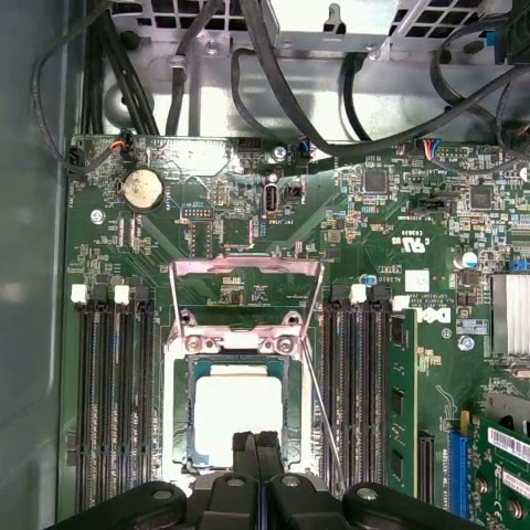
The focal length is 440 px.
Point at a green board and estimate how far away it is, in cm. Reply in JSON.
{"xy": [210, 236], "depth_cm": 23.1}
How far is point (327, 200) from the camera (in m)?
0.235
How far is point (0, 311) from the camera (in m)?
0.167
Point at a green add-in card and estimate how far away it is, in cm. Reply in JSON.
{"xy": [523, 465], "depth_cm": 18.0}
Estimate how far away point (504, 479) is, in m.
0.191
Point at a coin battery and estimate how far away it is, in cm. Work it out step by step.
Pixel: (144, 188)
Opposite edges: (128, 173), (157, 205)
Apparent span = sqrt((157 - 128)**2 + (205 - 173)**2) = 43 px
Real span ~ 2.2 cm
Depth = focal length * real span / apparent span = 440 * 2.2 / 43 = 22.5 cm
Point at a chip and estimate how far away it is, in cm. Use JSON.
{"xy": [236, 403], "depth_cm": 21.8}
